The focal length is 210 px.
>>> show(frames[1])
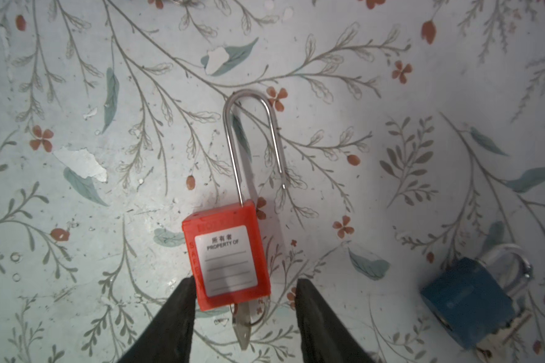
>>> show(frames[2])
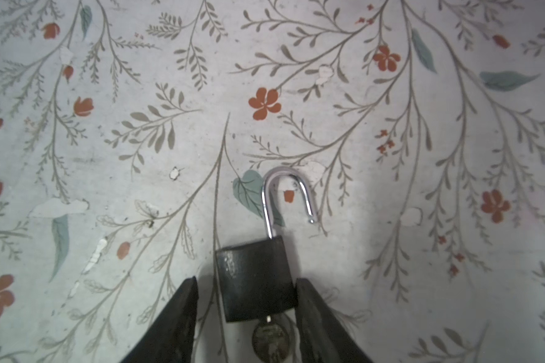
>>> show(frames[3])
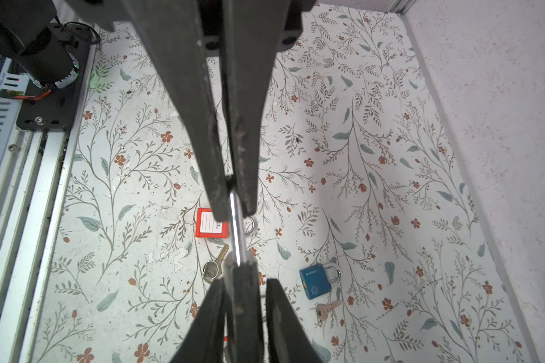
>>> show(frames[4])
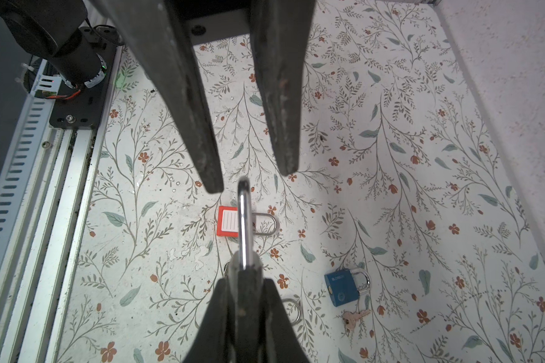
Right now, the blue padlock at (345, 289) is 250 mm from the gripper tips.
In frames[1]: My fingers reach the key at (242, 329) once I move 1 mm to the left, 53 mm down and 13 mm forward.
